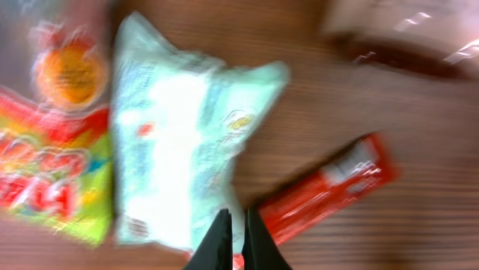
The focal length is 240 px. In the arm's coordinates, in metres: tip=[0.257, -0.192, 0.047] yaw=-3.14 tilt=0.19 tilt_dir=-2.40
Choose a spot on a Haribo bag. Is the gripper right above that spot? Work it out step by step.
Haribo bag: at (55, 156)
Going straight down, the gripper lands at: (228, 173)
Offset right in the image ≈ -0.078 m
Offset up in the image ≈ 0.018 m
Image right, in the arm's axes = (cos(yaw), sin(yaw)) = (cos(-3.14), sin(-3.14)) = (-1.000, -0.002)
Image up, in the arm's axes = (-sin(yaw), cos(yaw)) = (0.002, -1.000)
Move = offset right × image right + offset up × image up = -0.078 × (-1.000, -0.002) + 0.018 × (0.002, -1.000) = (0.078, -0.018) m
New position = tip + move = (0.257, -0.192) + (0.078, -0.018) = (0.335, -0.210) m
Length of the move = √(0.078² + (-0.018)²) = 0.080 m
Lined up (within 0.02 m)? 0.080 ≥ 0.02, so no
